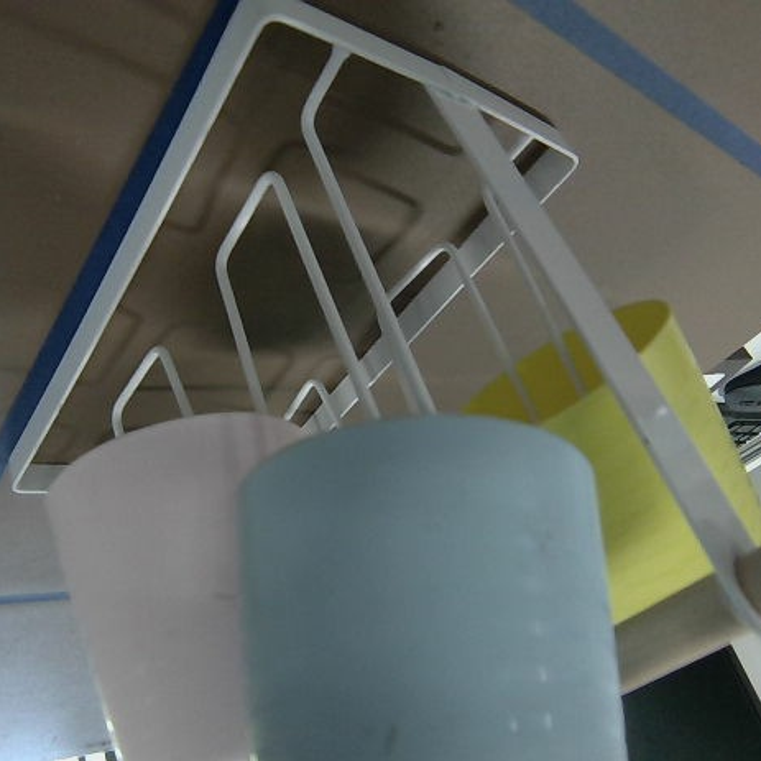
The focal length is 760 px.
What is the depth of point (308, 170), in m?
0.243
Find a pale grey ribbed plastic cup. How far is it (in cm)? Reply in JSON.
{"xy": [428, 633], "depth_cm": 10.6}
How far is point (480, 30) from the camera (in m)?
0.225
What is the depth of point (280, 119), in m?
0.224
